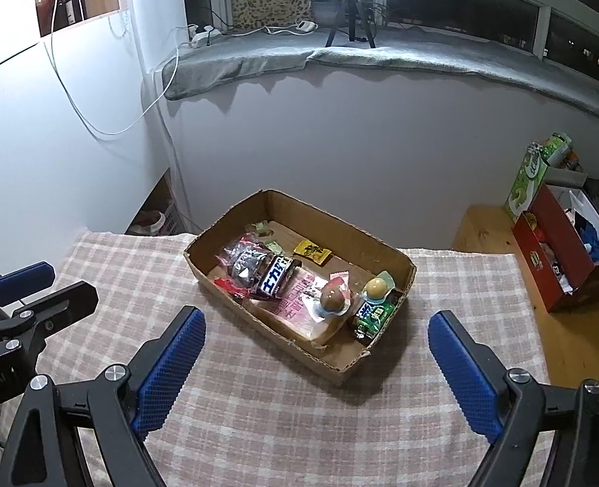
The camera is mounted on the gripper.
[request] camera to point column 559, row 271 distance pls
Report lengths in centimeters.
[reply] 56.0 centimeters
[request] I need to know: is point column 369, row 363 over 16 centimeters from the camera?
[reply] yes
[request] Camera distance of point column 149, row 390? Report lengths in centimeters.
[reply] 7.1 centimeters
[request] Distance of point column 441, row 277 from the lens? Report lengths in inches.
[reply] 15.5 inches
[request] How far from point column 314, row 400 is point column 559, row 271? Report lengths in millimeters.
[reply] 711 millimeters
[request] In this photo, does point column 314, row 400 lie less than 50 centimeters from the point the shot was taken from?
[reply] yes
